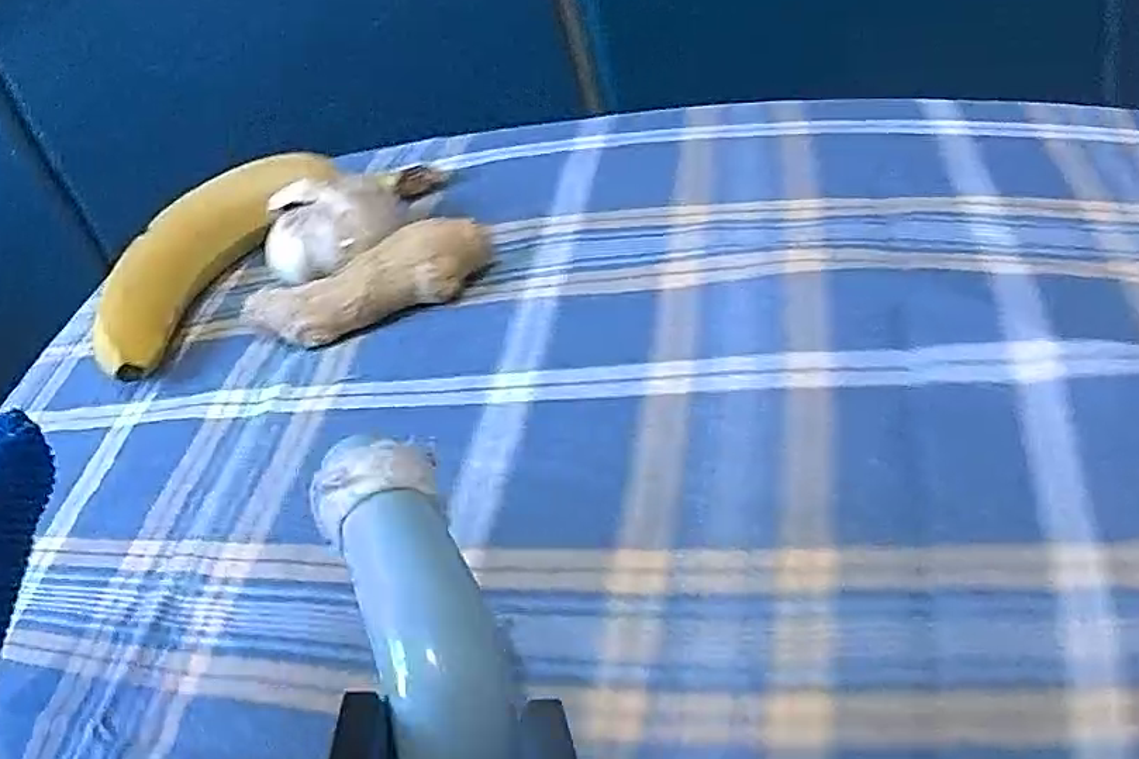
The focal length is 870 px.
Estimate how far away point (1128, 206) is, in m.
0.226
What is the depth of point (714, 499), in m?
0.207
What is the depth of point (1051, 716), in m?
0.141
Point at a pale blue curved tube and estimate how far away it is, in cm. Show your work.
Pixel: (441, 637)
Opposite edges: (371, 653), (495, 617)
Span in the image = sqrt((495 - 371)^2 + (653 - 617)^2) = 129 px
True span ≈ 1.8 cm
Depth = focal length * true span / span in the image = 870 * 1.8 / 129 = 12.1 cm
